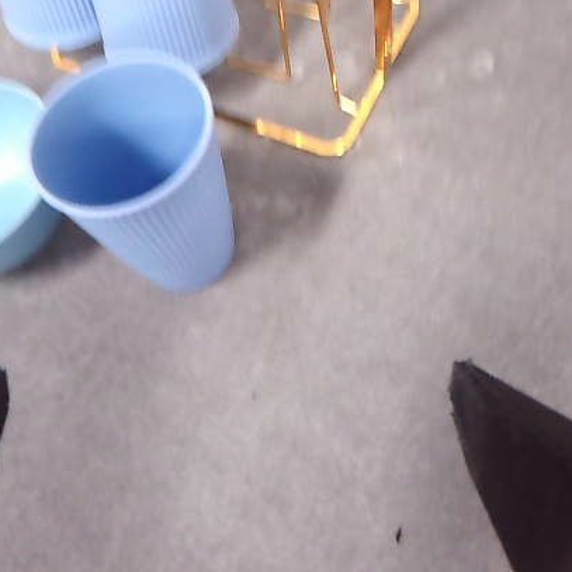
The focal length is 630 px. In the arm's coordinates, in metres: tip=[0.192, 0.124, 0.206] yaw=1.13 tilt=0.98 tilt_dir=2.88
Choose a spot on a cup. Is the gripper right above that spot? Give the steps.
Cup: at (141, 166)
Going straight down, the gripper lands at: (340, 533)
Error right in the image: about -0.083 m
Error up in the image: about 0.171 m
Image right, in the arm's axes = (cos(yaw), sin(yaw)) = (cos(1.13), sin(1.13)) = (0.427, 0.904)
Image up, in the arm's axes = (-sin(yaw), cos(yaw)) = (-0.904, 0.427)
Move = error right * image right + error up * image up = -0.083 * (0.427, 0.904) + 0.171 * (-0.904, 0.427) = (-0.190, -0.002) m
Target = tip + move = (0.192, 0.124) + (-0.190, -0.002) = (0.002, 0.122) m
Distance to move = sqrt((-0.190)^2 + (-0.002)^2) = 0.190 m
Lined up (within 0.02 m)? 0.190 >= 0.02, so no
